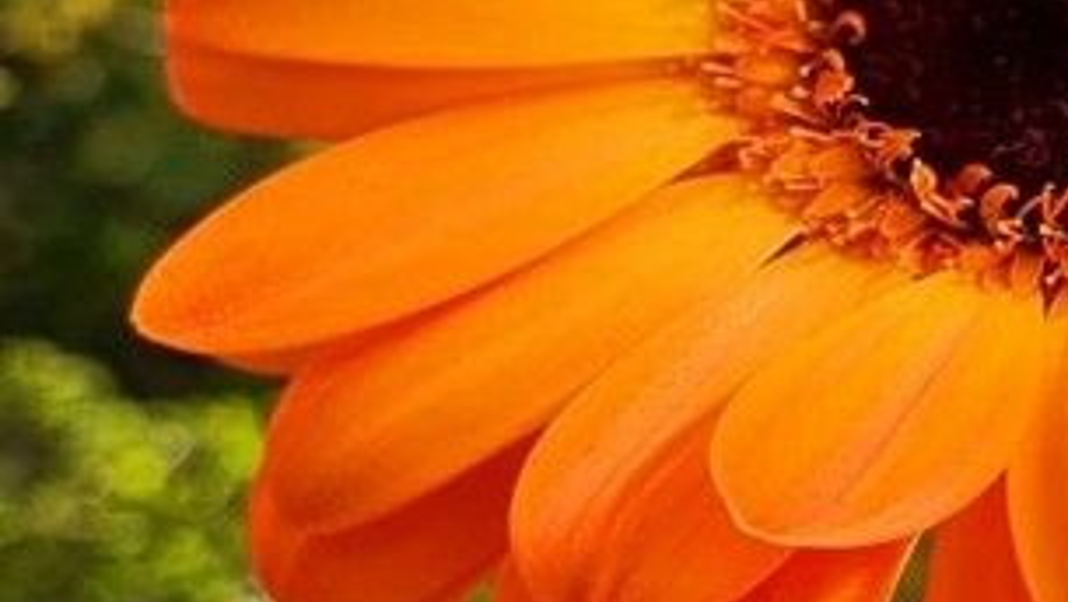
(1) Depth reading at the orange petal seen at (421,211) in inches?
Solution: 7.8 inches.
